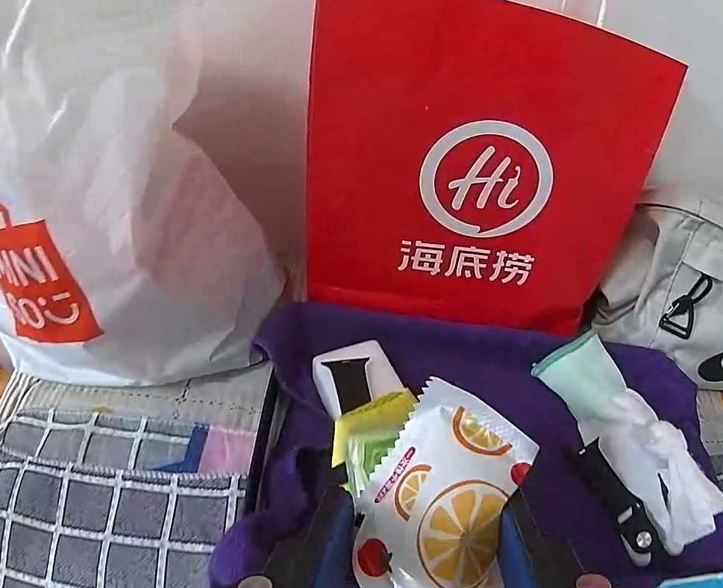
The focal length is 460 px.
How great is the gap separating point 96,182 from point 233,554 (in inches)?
7.78

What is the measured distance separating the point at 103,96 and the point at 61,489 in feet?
0.81

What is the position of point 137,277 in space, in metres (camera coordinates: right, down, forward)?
(-0.121, -0.013, 0.228)

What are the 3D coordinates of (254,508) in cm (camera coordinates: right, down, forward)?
(-6.3, 11.6, 23.1)

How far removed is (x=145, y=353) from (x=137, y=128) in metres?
0.15

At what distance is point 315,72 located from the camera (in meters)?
0.24

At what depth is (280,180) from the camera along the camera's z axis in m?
0.38

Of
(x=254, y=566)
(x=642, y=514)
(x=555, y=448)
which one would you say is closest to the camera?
(x=254, y=566)

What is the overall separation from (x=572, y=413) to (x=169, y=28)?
1.216 feet

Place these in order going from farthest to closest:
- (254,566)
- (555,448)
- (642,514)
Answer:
(555,448) → (642,514) → (254,566)

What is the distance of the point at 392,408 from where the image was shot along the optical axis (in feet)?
0.82

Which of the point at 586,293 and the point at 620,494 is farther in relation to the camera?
the point at 586,293

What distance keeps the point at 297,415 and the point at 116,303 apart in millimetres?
138

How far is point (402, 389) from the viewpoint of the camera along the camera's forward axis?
0.976 ft

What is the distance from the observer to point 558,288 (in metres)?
0.33

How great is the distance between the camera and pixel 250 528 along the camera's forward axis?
0.705 ft

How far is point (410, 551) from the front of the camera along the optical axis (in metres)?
0.10

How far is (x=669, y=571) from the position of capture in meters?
0.21

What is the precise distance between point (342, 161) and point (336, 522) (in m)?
0.23

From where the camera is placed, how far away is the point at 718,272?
0.30 m

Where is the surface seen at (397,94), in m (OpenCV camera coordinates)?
(0.017, -0.116, 0.247)

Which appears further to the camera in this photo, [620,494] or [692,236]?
[692,236]

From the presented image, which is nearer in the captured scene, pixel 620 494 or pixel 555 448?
pixel 620 494
